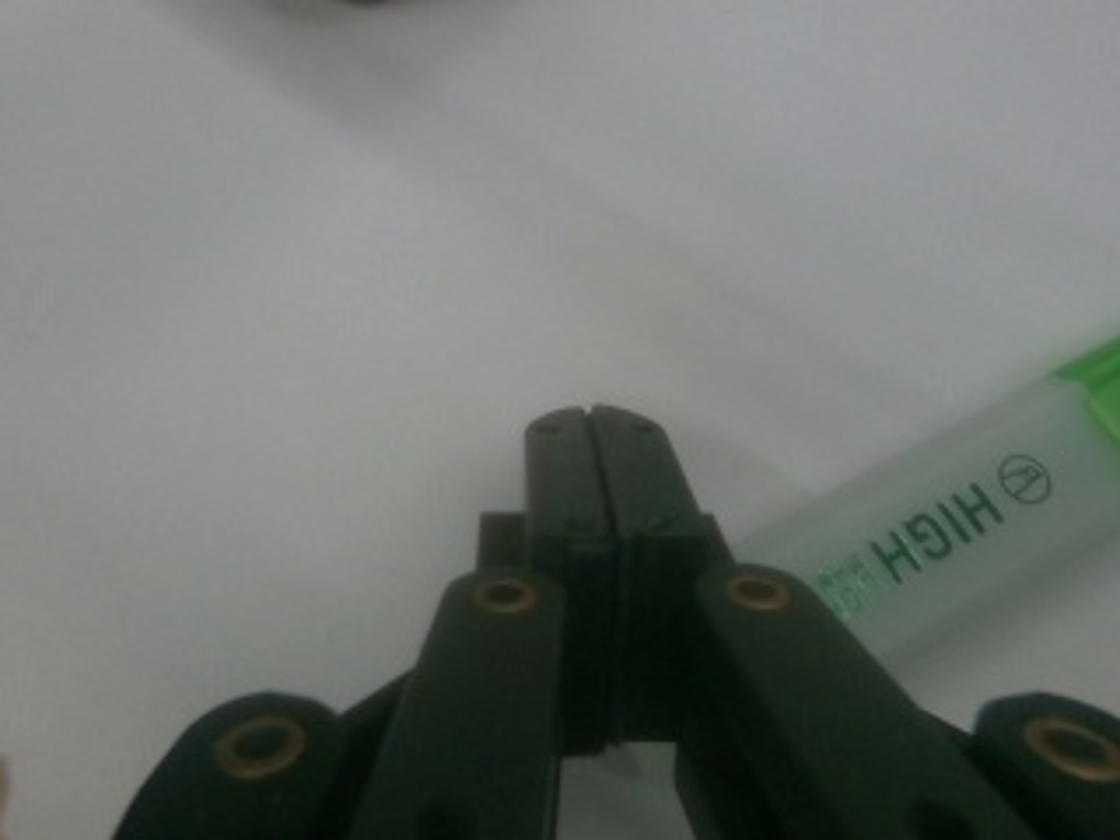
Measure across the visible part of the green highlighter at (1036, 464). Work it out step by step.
Actual size ≈ 2.7 cm
Edges: (1001, 402), (1082, 545)
Size in pixels = sqrt((1082 - 1001)^2 + (545 - 402)^2) = 164 px
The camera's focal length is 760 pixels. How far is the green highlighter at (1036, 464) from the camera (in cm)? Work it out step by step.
Distance = focal length * actual size / size in pixels = 760 * 2.7 / 164 = 12.5 cm
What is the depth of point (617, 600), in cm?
8.2
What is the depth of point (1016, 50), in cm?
16.4
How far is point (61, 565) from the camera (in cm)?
13.5
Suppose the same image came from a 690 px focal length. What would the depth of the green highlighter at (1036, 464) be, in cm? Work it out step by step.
Distance = focal length * actual size / size in pixels = 690 * 2.7 / 164 = 11.4 cm
